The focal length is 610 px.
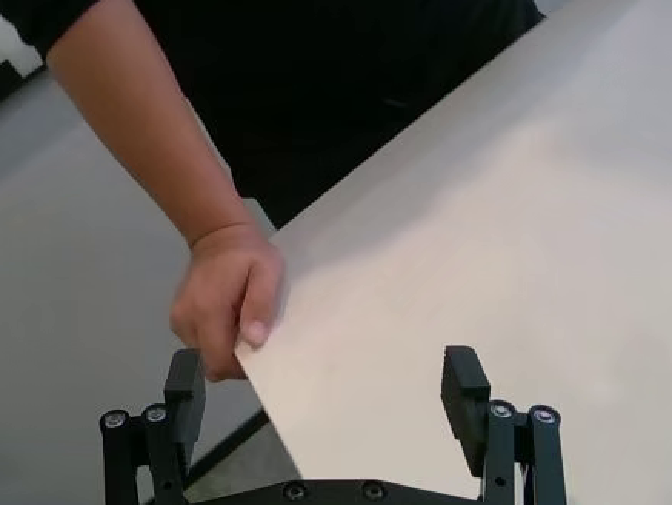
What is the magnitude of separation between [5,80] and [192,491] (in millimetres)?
1066

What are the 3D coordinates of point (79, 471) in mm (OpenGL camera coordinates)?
(-621, -529, -1440)

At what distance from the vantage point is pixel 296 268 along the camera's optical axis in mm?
456

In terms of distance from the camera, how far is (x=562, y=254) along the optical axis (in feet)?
1.041

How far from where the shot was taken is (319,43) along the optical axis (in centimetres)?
56.5

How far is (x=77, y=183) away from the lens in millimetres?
1205

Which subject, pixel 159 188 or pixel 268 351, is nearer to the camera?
pixel 268 351

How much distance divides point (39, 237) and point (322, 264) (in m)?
0.982

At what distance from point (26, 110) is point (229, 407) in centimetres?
86.6

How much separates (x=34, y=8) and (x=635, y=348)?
0.405m

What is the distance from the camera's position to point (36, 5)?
38.3 centimetres

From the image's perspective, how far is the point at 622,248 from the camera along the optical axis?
299 mm

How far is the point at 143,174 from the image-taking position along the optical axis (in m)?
0.443

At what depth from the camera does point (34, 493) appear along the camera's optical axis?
1412 mm

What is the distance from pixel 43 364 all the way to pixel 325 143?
0.984 meters

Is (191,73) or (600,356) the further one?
(191,73)

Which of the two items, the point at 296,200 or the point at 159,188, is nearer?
the point at 159,188

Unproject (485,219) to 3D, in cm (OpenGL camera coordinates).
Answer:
(9.0, 2.1, -37.6)

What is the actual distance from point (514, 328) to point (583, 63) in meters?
0.263

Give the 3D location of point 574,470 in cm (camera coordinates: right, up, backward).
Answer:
(8.5, -7.8, -22.9)

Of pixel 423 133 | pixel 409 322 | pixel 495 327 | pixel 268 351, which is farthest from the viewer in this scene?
pixel 423 133

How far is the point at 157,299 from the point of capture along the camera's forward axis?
1.367 m

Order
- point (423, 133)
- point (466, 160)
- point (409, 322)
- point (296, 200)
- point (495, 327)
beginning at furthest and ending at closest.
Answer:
1. point (296, 200)
2. point (423, 133)
3. point (466, 160)
4. point (409, 322)
5. point (495, 327)
